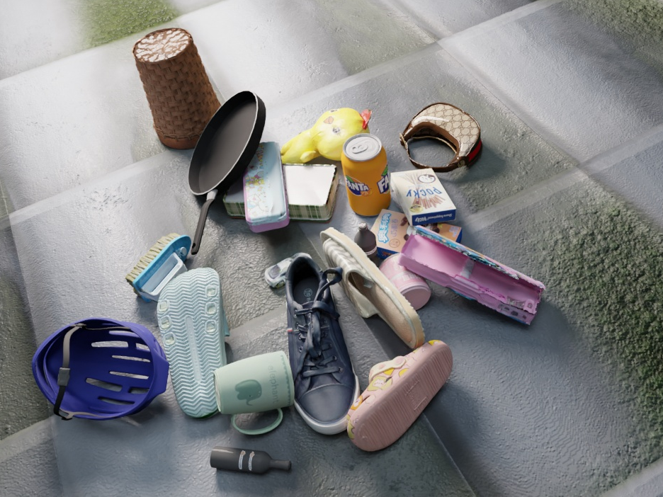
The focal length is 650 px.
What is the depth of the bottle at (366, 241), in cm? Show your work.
Edges: (360, 223), (378, 265)
Actual span across the line of sight ≈ 7.8 cm
Span in the image = sqrt((378 - 360)^2 + (265 - 223)^2) = 46 px
Depth = focal length * actual span / span in the image = 650 * 7.8 / 46 = 110.2 cm
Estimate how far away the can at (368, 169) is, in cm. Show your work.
Edges: (359, 133), (375, 215)
Actual span across the line of sight ≈ 15.0 cm
Span in the image = sqrt((375 - 359)^2 + (215 - 133)^2) = 84 px
Depth = focal length * actual span / span in the image = 650 * 15.0 / 84 = 116.1 cm
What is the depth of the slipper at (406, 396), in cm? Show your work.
Edges: (440, 340), (356, 445)
Actual span across the line of sight ≈ 19.5 cm
Span in the image = sqrt((440 - 356)^2 + (445 - 340)^2) = 134 px
Depth = focal length * actual span / span in the image = 650 * 19.5 / 134 = 94.6 cm
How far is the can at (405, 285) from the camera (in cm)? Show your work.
Edges: (387, 257), (427, 303)
Actual span across the line of sight ≈ 9.9 cm
Span in the image = sqrt((427 - 387)^2 + (303 - 257)^2) = 61 px
Depth = focal length * actual span / span in the image = 650 * 9.9 / 61 = 105.5 cm
